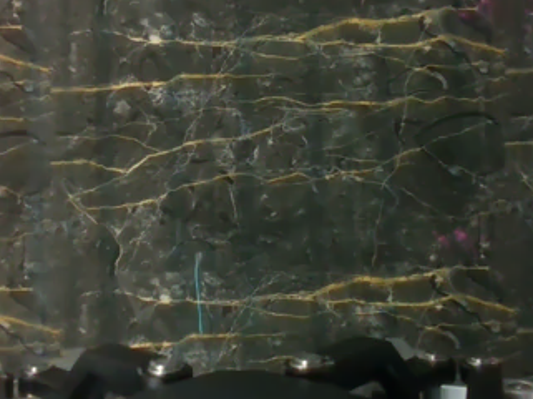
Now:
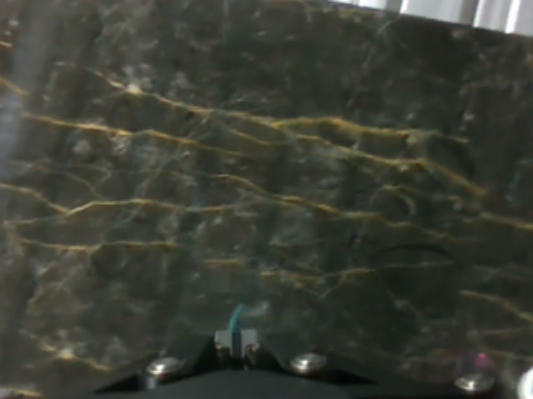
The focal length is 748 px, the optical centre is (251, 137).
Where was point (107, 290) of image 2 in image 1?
[185, 232]
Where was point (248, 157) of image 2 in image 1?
[281, 75]
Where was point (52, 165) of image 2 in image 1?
[98, 132]
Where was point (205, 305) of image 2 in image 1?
[278, 222]
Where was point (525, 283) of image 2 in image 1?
out of view
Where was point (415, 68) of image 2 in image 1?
out of view
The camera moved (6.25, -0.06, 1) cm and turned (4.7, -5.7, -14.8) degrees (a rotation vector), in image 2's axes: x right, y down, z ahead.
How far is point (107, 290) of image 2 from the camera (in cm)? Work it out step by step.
In image 1: (185, 232)
Lens distortion: small
Corrected for the turn = (185, 232) rotated by (-4.7, 5.7, 14.8) degrees = (228, 283)
Parallax in x = 228 - 107 = 121 px
Pixels from centre = 228 - 251 = -23 px
Depth = (focal length * move right - pixels from centre * move ahead) / parallax = (748 * 6.25 - (-23) * 1) / 121 = (4675 - (-23)) / 121 = 4698 / 121 = 38.8 cm
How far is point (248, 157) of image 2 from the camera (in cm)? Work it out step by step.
In image 1: (281, 75)
Lens distortion: small
Corrected for the turn = (281, 75) rotated by (-4.7, 5.7, 14.8) degrees = (362, 155)
Parallax in x = 362 - 248 = 114 px
Pixels from centre = 362 - 251 = 111 px
Depth = (focal length * move right - pixels from centre * move ahead) / parallax = (748 * 6.25 - 111 * 1) / 114 = (4675 - 111) / 114 = 4564 / 114 = 40.0 cm
